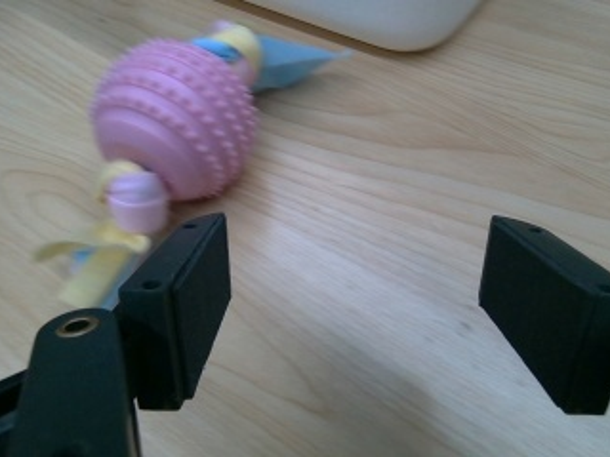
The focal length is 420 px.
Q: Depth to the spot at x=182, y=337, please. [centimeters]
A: Approximately 7.3 cm.
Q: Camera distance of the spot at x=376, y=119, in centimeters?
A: Roughly 19.3 cm from the viewpoint.
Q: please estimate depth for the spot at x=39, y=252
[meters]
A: About 0.156 m from the camera.
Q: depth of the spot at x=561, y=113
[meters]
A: Somewhere near 0.190 m.
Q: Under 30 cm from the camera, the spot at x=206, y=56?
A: Yes
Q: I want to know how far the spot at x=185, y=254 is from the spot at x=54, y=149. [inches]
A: It comes to 5.9 in.
